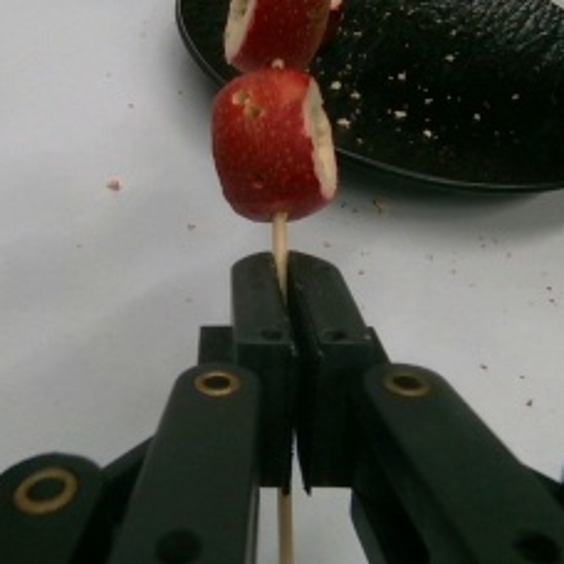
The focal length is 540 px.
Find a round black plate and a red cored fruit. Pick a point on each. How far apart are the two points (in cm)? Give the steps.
Round black plate: pixel (481, 100), depth ≈ 23.8 cm
Red cored fruit: pixel (270, 124), depth ≈ 8.5 cm
Gap across the image ≈ 11.9 cm
Depth gap = 23.8 - 8.5 = 15.3 cm
Distance = sqrt(gap across the image^2 + depth gap^2) = sqrt(11.9^2 + 15.3^2) = 19.4 cm
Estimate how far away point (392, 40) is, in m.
0.264
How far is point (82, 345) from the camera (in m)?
0.150
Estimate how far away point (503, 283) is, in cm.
18.4
